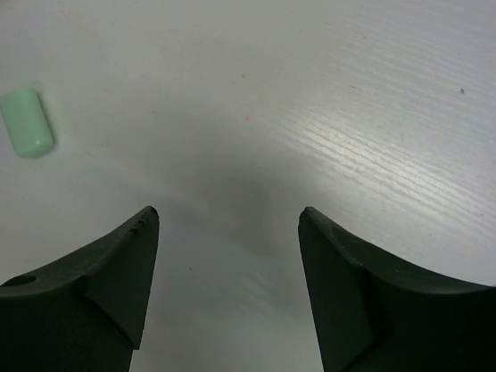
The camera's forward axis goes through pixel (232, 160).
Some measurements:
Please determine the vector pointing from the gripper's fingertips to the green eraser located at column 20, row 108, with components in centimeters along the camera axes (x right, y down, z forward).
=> (-12.7, -5.5, 6.3)
